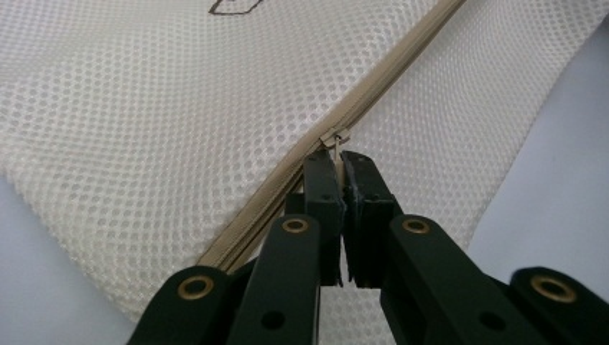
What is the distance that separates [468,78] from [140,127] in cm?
18.0

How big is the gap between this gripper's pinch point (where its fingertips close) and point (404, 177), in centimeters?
4.7

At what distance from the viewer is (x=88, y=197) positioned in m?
0.10

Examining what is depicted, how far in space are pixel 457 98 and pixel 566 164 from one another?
82 mm

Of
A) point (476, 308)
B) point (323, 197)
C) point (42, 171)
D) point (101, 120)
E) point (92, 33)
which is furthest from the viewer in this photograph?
point (92, 33)

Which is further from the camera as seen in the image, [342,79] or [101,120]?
[101,120]

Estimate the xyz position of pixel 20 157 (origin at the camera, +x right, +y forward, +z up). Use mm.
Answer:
(-104, 113, 6)

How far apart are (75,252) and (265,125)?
0.07 meters

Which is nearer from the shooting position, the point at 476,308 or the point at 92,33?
the point at 476,308

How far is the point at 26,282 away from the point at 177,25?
13.9cm

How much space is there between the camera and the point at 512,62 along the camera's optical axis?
0.20m

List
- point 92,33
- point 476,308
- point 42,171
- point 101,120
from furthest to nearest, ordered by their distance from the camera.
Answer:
1. point 92,33
2. point 101,120
3. point 42,171
4. point 476,308

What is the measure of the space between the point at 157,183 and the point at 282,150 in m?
0.05

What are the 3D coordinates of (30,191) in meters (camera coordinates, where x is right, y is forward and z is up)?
(-0.095, 0.107, -0.007)

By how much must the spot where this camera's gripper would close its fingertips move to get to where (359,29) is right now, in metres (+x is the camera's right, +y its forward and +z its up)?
(0.013, 0.013, 0.066)

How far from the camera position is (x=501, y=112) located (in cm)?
18.4

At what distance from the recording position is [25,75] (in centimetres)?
13.8

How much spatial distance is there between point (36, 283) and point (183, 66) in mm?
111

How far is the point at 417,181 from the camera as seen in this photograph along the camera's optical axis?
146 mm

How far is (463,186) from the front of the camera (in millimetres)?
156

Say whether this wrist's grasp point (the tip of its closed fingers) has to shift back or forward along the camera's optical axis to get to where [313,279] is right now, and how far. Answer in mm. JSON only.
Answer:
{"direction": "back", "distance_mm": 55}

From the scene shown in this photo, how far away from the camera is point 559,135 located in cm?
19.8

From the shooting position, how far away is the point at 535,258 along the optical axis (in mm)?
155

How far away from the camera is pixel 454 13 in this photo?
0.579 ft

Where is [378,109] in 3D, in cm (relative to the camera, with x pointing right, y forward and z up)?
(3.4, 14.4, 2.9)

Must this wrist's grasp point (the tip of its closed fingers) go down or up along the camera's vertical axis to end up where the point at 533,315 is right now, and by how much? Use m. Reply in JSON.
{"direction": "down", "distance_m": 0.018}

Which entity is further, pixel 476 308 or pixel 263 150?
pixel 263 150
